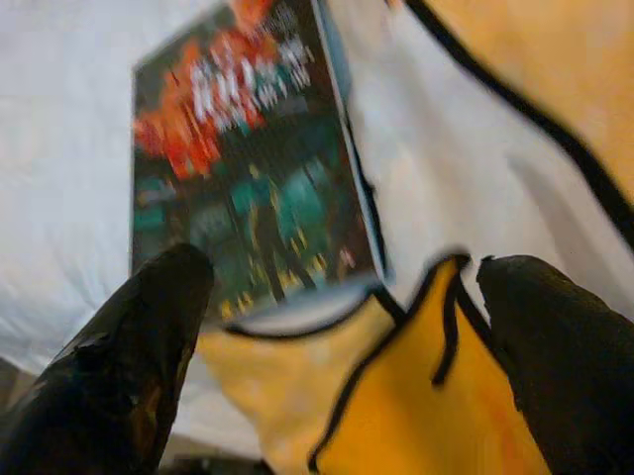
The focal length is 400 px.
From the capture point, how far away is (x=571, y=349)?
0.068m

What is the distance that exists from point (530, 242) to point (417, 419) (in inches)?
3.27

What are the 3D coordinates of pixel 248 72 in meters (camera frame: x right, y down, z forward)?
(-0.041, -0.095, 0.237)

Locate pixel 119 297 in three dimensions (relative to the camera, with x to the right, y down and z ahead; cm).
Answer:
(-3.6, 1.2, 7.4)

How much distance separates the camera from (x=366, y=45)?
0.671 feet

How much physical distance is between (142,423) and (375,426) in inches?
5.31

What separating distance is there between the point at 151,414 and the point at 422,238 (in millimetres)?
128

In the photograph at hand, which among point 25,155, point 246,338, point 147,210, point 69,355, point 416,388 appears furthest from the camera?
point 25,155

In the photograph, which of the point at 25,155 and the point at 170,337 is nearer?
the point at 170,337

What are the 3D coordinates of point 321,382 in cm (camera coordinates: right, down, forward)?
(0.2, 7.0, 19.0)

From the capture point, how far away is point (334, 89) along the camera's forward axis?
0.207 metres

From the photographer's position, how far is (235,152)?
0.229 meters

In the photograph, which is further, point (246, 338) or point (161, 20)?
point (161, 20)

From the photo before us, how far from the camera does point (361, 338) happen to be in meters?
0.182

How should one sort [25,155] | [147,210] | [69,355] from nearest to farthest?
[69,355], [147,210], [25,155]

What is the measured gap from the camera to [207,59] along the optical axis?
10.02 inches

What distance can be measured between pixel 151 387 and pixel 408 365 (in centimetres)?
12.6

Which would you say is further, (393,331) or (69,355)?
(393,331)

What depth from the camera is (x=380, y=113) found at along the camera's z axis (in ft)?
0.616

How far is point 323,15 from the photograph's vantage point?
22.3 centimetres

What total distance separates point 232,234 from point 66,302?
0.161 meters

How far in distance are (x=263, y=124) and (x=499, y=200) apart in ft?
0.434

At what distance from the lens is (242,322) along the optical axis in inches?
8.13
